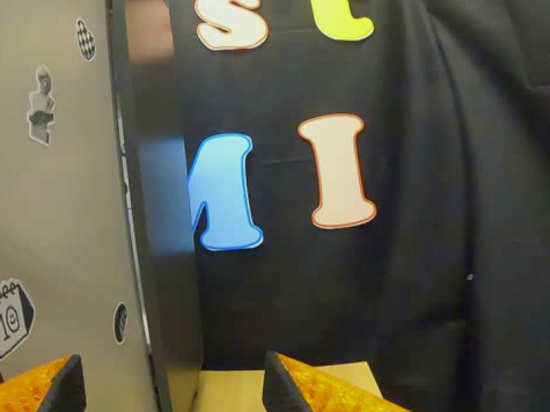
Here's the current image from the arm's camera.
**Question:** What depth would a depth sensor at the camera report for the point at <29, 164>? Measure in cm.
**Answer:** 18.0

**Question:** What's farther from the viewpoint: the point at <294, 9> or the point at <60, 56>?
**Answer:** point at <294, 9>

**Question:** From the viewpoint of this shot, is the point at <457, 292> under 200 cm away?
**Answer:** yes

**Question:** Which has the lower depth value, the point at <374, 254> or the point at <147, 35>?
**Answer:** point at <147, 35>

